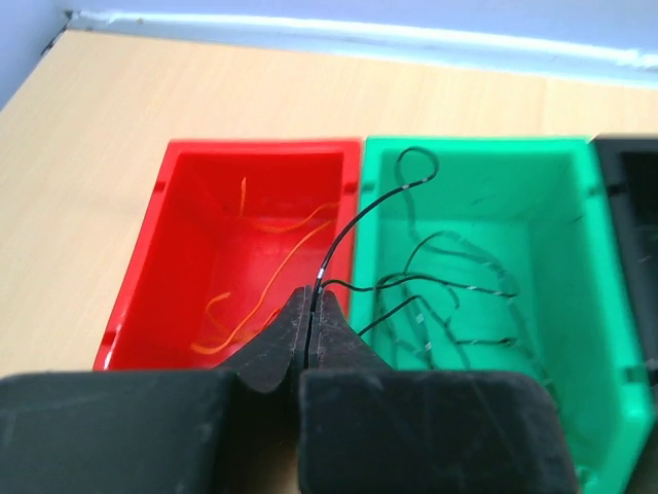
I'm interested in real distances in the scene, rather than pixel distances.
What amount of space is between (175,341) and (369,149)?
15.8 cm

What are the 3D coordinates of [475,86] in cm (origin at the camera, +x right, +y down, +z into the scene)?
(12.1, -13.9, 33.6)

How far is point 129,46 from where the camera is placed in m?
0.417

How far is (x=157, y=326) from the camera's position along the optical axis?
22.2 cm

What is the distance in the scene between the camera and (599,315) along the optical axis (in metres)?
0.175

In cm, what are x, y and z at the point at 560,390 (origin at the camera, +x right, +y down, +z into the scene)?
(12.1, 7.3, 21.1)

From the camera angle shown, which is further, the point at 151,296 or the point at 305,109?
the point at 305,109

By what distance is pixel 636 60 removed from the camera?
1.102 feet

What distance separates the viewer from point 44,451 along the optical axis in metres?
0.030

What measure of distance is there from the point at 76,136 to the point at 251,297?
0.248 metres

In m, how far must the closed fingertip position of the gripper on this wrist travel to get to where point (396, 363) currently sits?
0.118

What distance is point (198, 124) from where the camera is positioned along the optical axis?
0.356 meters

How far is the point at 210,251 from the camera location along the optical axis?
0.280m

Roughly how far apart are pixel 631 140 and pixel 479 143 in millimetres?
75

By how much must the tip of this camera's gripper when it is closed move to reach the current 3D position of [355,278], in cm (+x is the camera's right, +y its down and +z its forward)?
(1.7, -0.4, 4.4)

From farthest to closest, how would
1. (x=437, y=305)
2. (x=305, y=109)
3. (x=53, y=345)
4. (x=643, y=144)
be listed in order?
(x=305, y=109), (x=53, y=345), (x=437, y=305), (x=643, y=144)

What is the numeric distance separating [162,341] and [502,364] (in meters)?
0.197

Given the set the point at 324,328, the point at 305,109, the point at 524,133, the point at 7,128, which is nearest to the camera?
the point at 324,328

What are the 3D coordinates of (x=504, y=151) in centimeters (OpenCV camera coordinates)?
(9.2, -5.4, 21.4)

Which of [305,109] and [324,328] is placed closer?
[324,328]

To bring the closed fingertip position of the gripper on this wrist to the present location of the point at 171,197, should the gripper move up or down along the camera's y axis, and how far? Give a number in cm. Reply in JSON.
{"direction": "up", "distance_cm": 4.9}

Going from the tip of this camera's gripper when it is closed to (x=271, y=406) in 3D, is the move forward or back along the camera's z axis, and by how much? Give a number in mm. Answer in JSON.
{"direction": "back", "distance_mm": 103}

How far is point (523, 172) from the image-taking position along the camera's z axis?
0.737 feet

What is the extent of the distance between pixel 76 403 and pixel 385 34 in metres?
0.420

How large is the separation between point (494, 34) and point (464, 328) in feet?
0.904

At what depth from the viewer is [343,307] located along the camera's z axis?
0.187 meters
